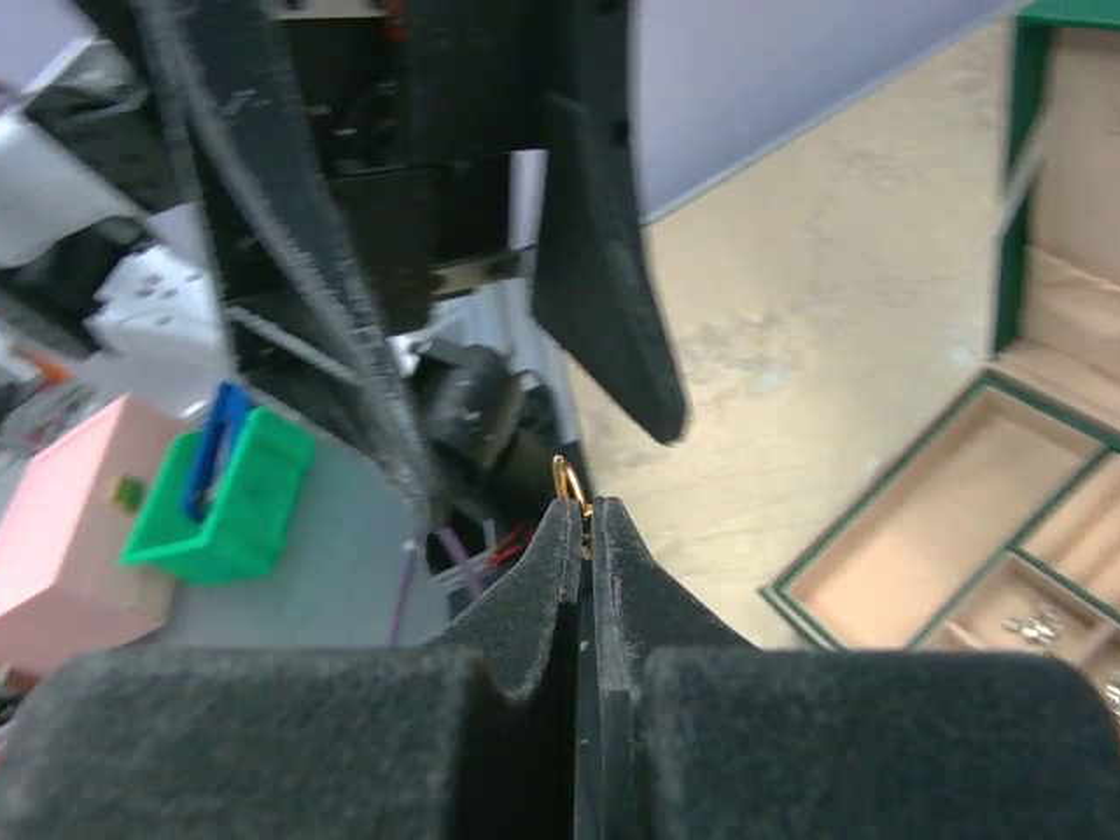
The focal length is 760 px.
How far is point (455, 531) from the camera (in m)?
0.584
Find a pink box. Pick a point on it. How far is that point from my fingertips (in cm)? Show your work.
Where the fingertips would meet: at (586, 510), depth ≈ 15.0 cm
Pink box: at (58, 604), depth ≈ 66.9 cm
Ahead = object depth - fingertip depth = 66.9 - 15.0 = 51.9 cm
Right of the fingertips ≈ -47.6 cm
Down from the fingertips ≈ 13.8 cm
Straight-line distance = √(ahead² + right² + down²) = √(51.9² + (-47.6)² + 13.8²) = 71.8 cm
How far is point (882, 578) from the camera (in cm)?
37.5
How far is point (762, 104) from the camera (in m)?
0.689
